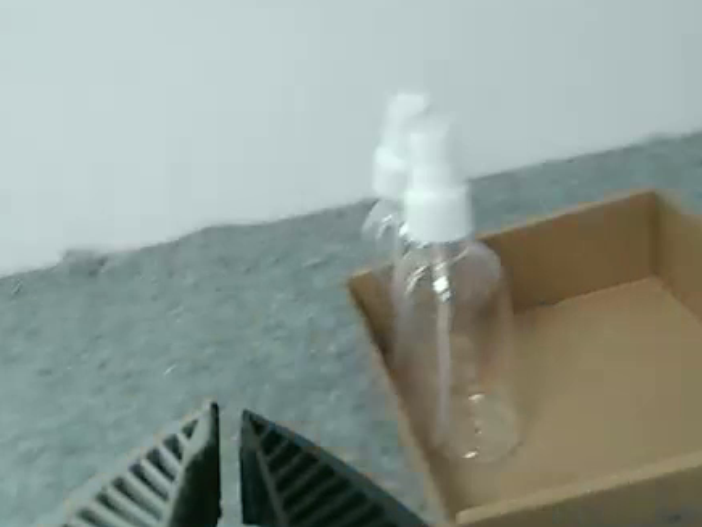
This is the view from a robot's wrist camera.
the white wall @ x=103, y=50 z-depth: 44.2 cm.
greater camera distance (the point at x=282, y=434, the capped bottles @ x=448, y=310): The capped bottles @ x=448, y=310.
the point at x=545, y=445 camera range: 30.7 cm.
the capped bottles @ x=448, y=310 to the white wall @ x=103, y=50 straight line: 29.5 cm.
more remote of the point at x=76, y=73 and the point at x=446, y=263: The point at x=76, y=73.
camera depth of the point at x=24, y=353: 43.4 cm.
